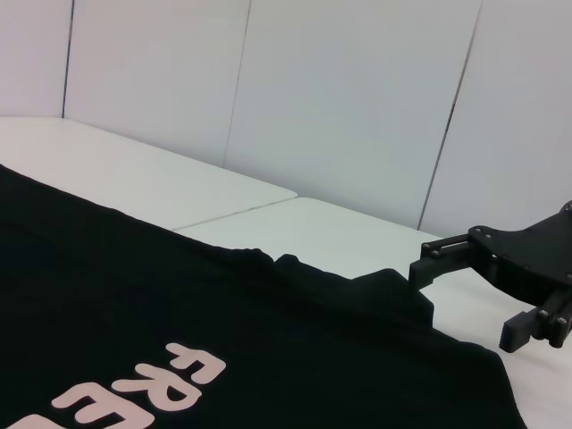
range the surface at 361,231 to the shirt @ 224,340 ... 15.9 inches
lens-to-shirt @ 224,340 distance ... 15.8 inches
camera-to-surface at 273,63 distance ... 36.0 inches
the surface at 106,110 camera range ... 41.8 inches
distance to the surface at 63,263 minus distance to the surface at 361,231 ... -11.6 inches
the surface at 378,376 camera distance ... 15.4 inches
